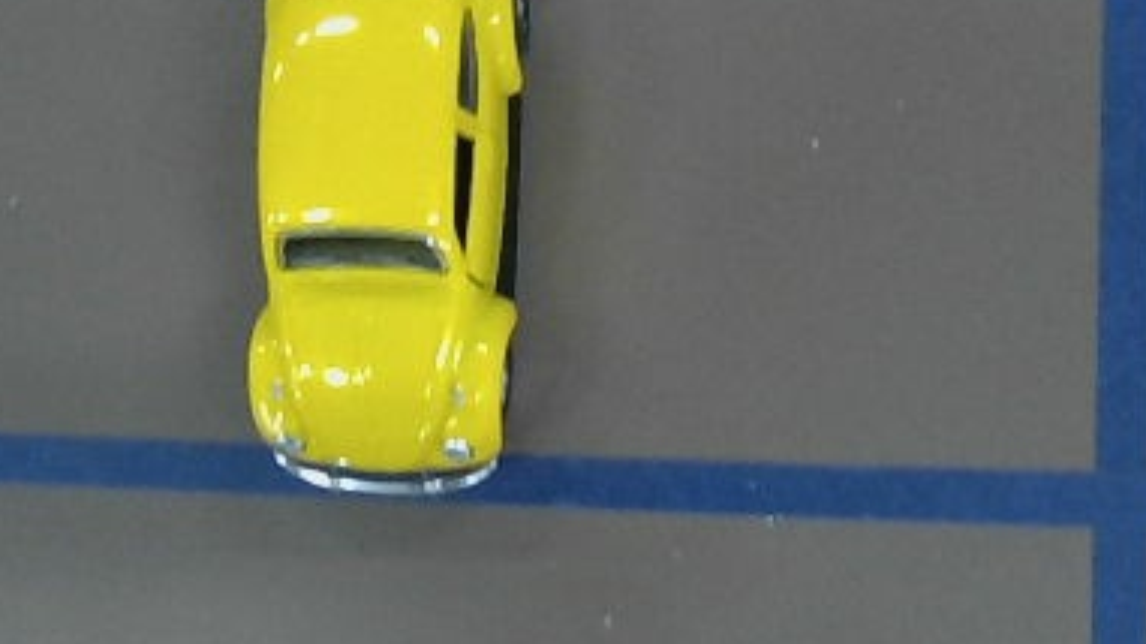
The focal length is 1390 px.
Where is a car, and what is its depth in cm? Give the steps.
Pixel: (392, 7)
Opposite edges: (255, 174), (517, 184)
Apparent span = sqrt((517 - 255)**2 + (184 - 174)**2) = 262 px
Real span ~ 4.6 cm
Distance from the camera = focal length * real span / apparent span = 1390 * 4.6 / 262 = 24.4 cm
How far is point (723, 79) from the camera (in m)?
0.262
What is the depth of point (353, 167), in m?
0.233
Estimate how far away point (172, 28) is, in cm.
27.6
